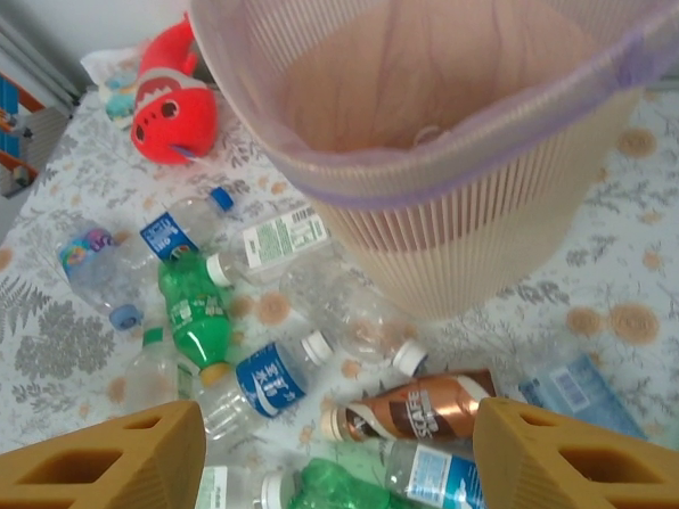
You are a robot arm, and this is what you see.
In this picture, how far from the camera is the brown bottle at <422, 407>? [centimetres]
37.2 cm
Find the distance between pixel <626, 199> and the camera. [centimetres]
45.6 cm
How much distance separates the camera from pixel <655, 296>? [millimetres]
412 mm
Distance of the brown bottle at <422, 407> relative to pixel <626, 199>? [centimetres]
30.1 cm
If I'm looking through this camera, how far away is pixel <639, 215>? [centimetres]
44.6 cm
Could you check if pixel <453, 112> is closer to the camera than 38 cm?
no
